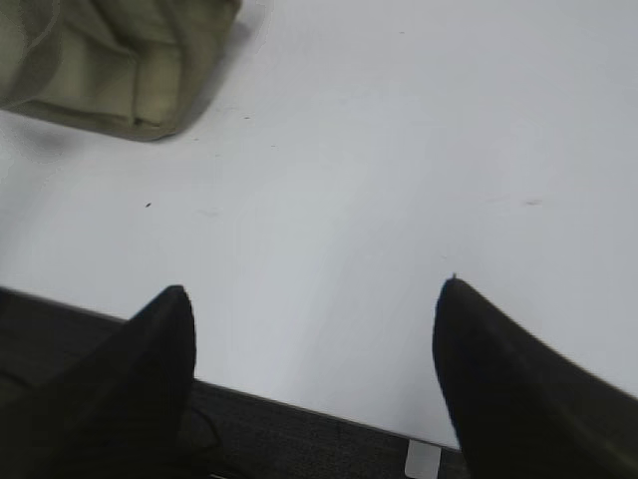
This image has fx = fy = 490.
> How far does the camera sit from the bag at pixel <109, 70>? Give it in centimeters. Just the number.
36.5
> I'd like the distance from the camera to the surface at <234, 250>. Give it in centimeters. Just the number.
34.1
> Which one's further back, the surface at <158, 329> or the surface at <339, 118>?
surface at <339, 118>
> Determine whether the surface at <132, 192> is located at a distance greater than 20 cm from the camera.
Yes
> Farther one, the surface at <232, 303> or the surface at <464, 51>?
surface at <464, 51>
